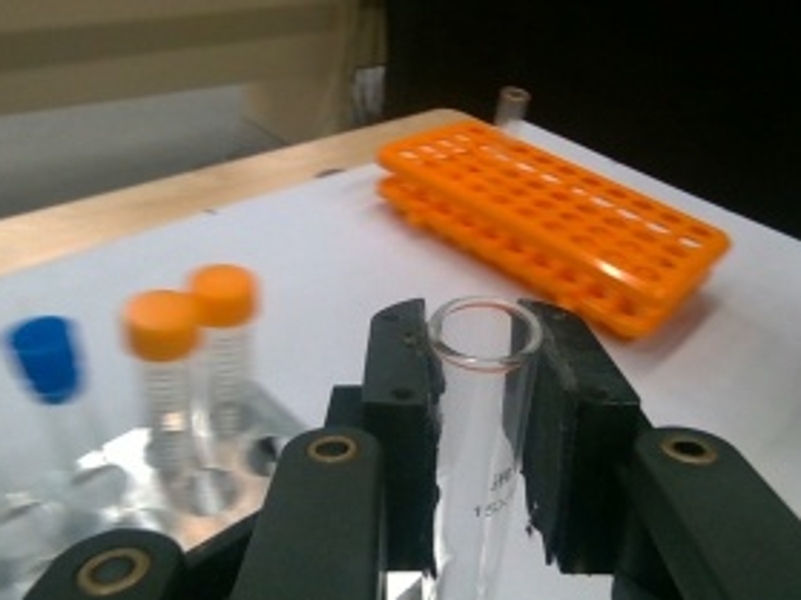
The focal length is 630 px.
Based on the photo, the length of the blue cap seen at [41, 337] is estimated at 2.1 centimeters.
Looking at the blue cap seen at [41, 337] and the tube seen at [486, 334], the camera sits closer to the tube.
